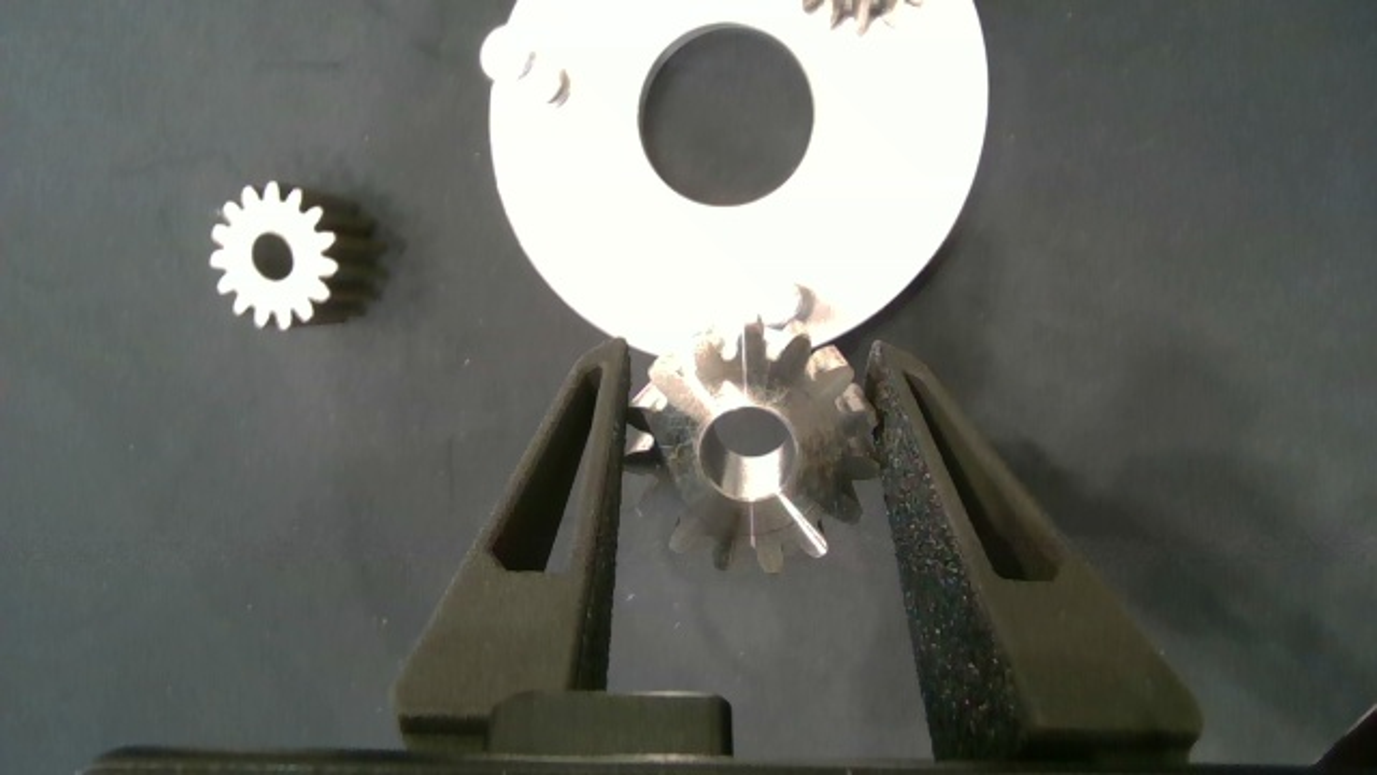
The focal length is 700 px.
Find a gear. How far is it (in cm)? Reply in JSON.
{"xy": [293, 257], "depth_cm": 21.3}
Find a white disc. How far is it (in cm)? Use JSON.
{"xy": [668, 265], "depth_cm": 20.0}
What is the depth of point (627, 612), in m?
0.23
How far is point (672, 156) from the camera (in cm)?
20.1
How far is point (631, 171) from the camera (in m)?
0.20
